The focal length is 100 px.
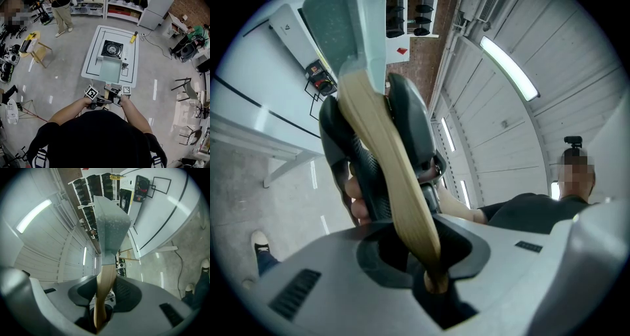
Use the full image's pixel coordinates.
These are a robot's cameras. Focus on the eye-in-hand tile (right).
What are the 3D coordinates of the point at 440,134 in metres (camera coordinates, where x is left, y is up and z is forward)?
(-0.897, 1.473, 4.280)

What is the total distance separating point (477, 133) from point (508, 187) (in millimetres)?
1472

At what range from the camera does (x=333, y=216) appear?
1.069 meters

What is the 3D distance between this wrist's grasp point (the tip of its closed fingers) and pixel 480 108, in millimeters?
2599

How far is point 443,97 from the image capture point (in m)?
2.880

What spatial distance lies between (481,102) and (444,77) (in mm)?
1328

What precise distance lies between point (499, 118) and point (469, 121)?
0.942 meters

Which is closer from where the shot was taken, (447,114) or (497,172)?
(497,172)

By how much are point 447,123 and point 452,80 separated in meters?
1.442

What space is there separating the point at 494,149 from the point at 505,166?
429 millimetres

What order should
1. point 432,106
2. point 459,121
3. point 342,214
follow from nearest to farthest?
point 342,214 → point 459,121 → point 432,106

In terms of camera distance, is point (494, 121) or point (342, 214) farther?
point (494, 121)

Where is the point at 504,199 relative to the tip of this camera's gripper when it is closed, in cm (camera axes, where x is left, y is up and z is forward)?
(-189.7, -66.9, 169.6)

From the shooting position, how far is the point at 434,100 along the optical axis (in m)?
3.178

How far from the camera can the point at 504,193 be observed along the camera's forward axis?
1794mm

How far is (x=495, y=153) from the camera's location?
1.862 m

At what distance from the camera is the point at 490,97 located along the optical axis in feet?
4.844

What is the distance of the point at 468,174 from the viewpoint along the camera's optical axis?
113.47 inches

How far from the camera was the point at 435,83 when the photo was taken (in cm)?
259.6

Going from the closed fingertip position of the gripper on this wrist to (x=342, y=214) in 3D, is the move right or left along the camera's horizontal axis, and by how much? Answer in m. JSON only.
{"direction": "left", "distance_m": 1.182}

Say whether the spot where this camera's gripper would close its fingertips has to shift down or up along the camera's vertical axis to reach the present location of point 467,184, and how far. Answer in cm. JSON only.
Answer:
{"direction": "down", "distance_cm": 52.0}

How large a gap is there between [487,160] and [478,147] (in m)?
0.415

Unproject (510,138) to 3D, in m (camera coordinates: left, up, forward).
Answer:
(-1.631, 0.525, 1.405)

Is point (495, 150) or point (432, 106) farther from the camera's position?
point (432, 106)

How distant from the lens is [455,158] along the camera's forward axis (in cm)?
354.9

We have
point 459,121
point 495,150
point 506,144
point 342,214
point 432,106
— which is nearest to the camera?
point 342,214

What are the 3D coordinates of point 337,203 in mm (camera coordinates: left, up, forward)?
(1215, -532, 1152)
